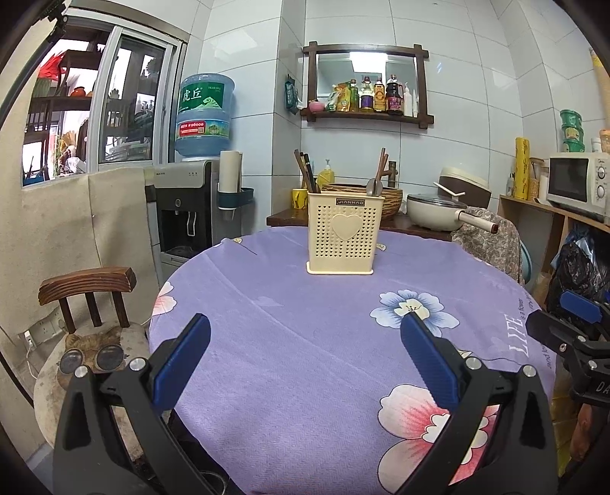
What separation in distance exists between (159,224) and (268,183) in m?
0.549

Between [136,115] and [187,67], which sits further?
[187,67]

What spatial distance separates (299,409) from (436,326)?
0.219 metres

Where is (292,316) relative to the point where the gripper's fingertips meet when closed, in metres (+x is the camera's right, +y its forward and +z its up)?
(-0.016, 0.182, -0.062)

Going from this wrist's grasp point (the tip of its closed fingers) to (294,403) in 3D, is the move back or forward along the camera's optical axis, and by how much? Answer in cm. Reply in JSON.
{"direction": "forward", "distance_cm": 4.4}

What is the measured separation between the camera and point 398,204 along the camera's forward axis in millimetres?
971

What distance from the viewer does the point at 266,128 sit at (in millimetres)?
966

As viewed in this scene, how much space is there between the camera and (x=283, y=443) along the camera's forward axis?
0.133 meters

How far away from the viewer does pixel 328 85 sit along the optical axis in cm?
118.7

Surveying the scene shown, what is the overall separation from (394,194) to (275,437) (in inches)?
37.96

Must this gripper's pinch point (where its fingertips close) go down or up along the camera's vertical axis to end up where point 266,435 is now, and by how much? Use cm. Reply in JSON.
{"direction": "down", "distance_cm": 11.6}

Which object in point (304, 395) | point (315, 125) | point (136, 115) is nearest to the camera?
point (304, 395)

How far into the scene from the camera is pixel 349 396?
0.183m

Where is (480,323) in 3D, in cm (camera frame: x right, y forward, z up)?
(26.4, 26.4, -11.5)

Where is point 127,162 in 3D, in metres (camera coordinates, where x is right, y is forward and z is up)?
(-0.792, 0.776, 0.379)

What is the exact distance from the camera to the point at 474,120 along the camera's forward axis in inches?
38.54

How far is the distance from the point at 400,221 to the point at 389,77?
895 millimetres

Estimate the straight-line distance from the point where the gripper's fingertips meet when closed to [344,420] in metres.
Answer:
0.120

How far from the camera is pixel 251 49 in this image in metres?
0.850

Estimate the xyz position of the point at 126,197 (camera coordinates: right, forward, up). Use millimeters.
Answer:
(-753, 759, 208)

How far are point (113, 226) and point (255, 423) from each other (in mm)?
953

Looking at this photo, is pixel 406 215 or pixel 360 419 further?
pixel 406 215

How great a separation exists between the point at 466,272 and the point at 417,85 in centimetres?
119.0

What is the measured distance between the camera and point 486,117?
94.0 cm

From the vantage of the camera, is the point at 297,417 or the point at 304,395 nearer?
the point at 297,417

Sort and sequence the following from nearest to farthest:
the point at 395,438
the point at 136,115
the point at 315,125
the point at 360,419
the point at 395,438
the point at 360,419
the point at 136,115
the point at 315,125

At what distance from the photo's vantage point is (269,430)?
14.4 cm
